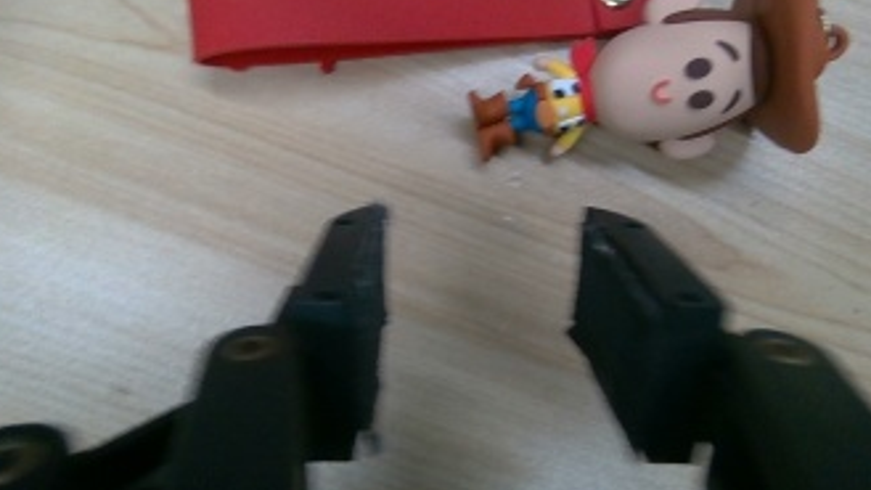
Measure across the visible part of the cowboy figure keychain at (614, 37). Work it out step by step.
Real size ≈ 14.7 cm
Edge pixels: (195, 43), (846, 34)
Size in pixels = sqrt((846 - 195)^2 + (43 - 34)^2) = 651 px
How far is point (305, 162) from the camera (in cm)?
13.4
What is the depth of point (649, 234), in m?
0.091
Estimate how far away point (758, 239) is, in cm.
13.6
